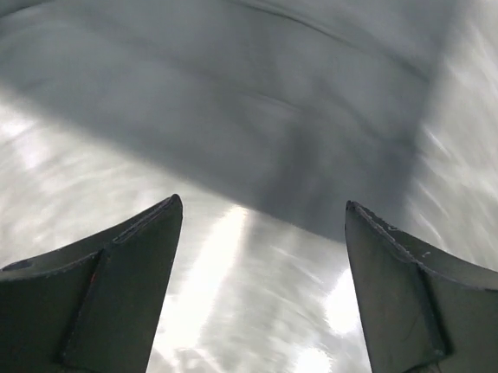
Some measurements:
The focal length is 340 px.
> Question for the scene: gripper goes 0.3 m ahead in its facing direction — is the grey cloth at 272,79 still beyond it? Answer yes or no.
no
